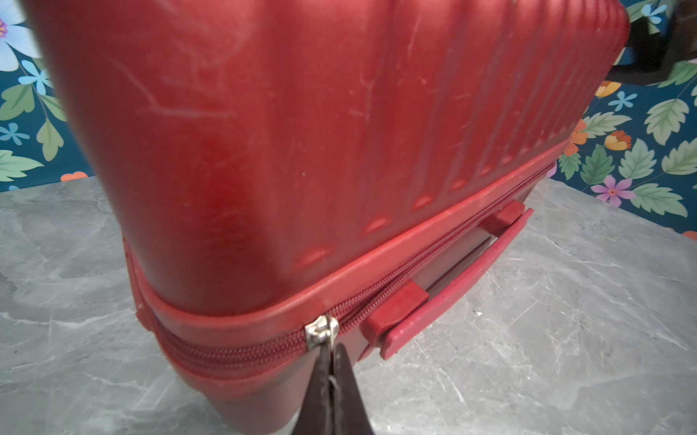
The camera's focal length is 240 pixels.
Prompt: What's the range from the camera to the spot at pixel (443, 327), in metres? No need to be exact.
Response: 0.24 metres

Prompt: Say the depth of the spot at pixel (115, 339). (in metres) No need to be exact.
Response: 0.21 metres

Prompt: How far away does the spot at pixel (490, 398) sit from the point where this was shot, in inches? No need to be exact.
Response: 8 inches

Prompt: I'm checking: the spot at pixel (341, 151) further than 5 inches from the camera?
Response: no

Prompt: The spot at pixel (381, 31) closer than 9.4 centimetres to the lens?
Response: yes

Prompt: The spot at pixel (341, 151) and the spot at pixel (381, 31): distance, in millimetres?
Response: 26 millimetres

